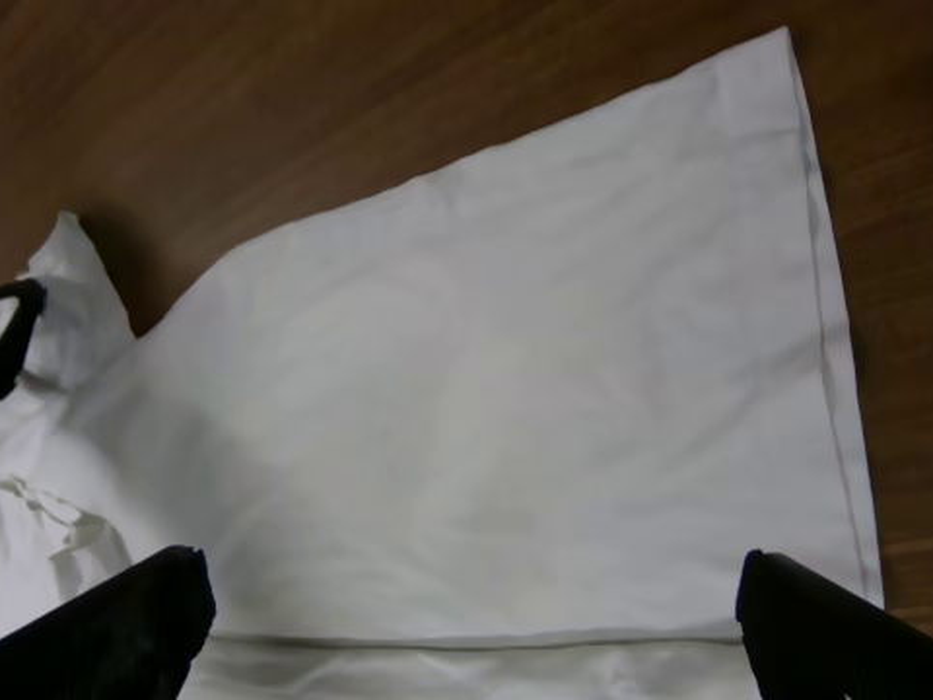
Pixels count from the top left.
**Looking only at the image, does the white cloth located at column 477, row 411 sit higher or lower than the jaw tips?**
Higher.

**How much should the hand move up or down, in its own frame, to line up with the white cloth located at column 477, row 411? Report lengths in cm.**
9.1 centimeters down.

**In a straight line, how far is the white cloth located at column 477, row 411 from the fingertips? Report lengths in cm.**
Around 22.5 centimeters.

